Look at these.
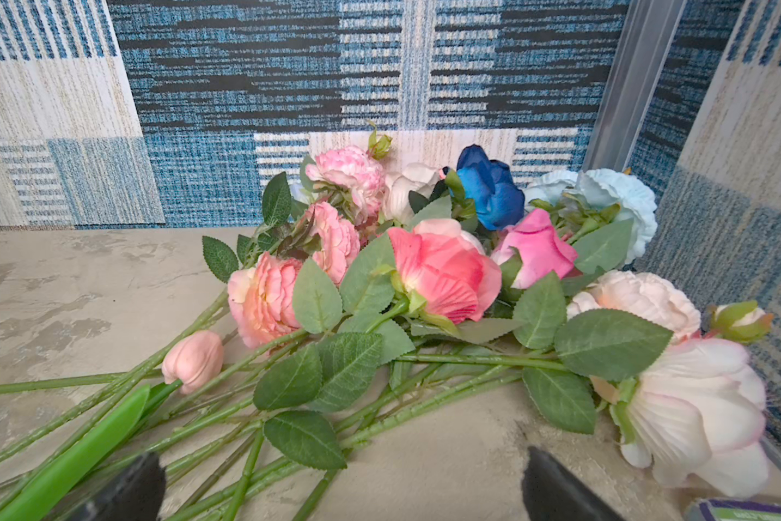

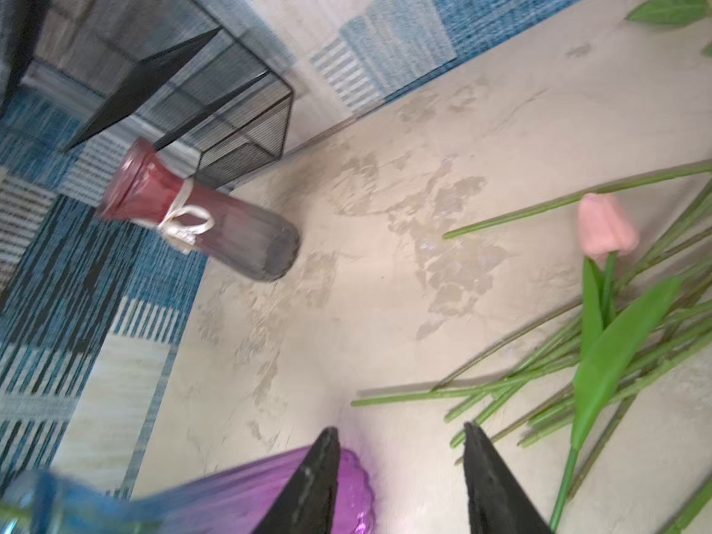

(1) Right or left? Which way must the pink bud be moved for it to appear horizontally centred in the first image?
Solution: Right
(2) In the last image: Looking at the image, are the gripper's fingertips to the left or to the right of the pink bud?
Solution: Left
